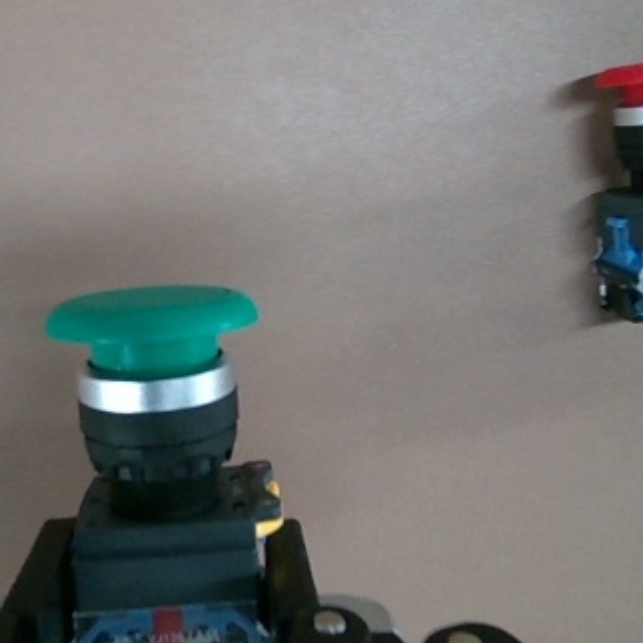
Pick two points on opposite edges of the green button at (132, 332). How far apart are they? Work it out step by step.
Actual span ≈ 3.2 cm
Edges: (46, 332), (224, 332)
Span in pixels = 224 - 46 = 178 px
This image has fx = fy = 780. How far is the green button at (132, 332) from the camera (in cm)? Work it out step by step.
Distance = focal length · actual span / span in pixels = 780 · 3.2 / 178 = 14.0 cm
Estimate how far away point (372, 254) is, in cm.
24.6
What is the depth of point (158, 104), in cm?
23.8
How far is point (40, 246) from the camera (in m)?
0.24
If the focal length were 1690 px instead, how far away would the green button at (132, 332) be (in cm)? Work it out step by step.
Distance = focal length · actual span / span in pixels = 1690 · 3.2 / 178 = 30.4 cm
